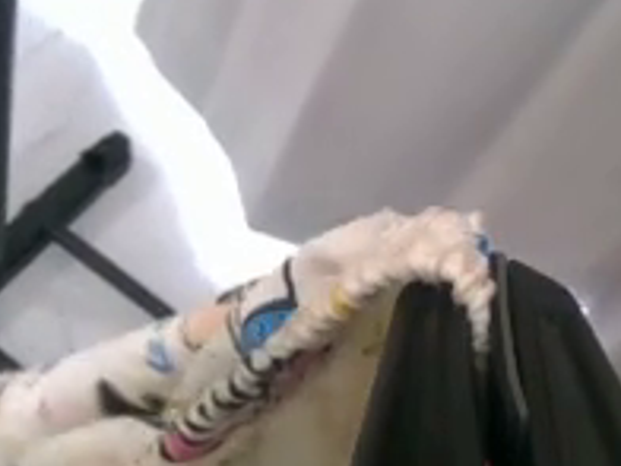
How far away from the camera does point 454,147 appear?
0.95 meters

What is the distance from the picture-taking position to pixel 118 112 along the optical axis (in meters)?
1.14

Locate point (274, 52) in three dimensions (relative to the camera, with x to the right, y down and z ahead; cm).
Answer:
(-3.5, -17.3, 101.6)

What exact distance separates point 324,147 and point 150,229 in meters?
0.21

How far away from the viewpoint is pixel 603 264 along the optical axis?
0.97m

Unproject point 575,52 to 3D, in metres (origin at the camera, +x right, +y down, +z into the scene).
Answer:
(0.212, -0.144, 0.822)

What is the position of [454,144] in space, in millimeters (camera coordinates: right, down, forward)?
(134, -81, 952)

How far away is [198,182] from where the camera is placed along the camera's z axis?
3.685 ft

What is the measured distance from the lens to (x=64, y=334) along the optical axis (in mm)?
1022

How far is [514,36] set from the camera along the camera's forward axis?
83.9 centimetres

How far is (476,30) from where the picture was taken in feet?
2.79

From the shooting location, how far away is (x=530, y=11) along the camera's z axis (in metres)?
0.82

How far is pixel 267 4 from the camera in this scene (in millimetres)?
996

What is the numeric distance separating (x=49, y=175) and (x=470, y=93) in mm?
453
